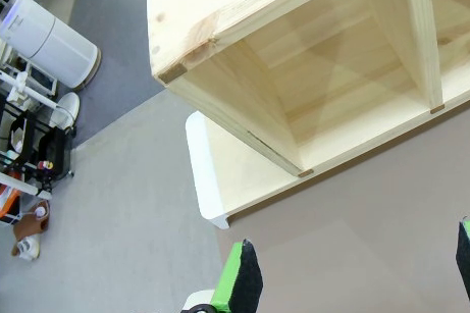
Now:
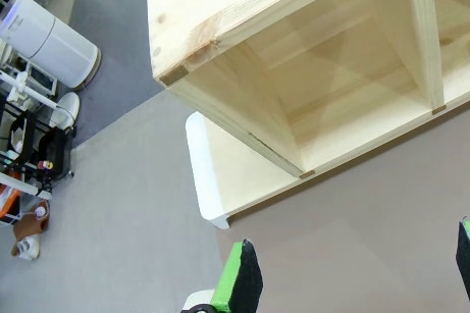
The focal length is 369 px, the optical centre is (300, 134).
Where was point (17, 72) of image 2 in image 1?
[17, 72]
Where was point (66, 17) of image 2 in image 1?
[66, 17]
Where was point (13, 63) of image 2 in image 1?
[13, 63]
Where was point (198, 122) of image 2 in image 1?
[198, 122]
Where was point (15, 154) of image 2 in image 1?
[15, 154]
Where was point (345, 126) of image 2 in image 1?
[344, 126]
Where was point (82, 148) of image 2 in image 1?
[82, 148]
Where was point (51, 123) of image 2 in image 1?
[51, 123]
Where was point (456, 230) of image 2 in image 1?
[456, 231]
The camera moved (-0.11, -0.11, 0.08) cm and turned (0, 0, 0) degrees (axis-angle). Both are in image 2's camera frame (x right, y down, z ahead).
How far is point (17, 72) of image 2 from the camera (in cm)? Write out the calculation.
Same point in image 1: (17, 72)
Lens distortion: too large to triangulate
Estimated depth ≈ 212.0 cm
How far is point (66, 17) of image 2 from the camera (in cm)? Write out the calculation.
Same point in image 1: (66, 17)
Lens distortion: too large to triangulate
Estimated depth ≈ 284.4 cm
